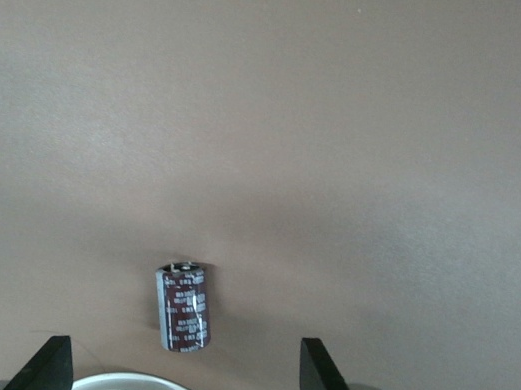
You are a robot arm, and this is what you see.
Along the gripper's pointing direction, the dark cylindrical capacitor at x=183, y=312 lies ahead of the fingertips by 2.1 in.
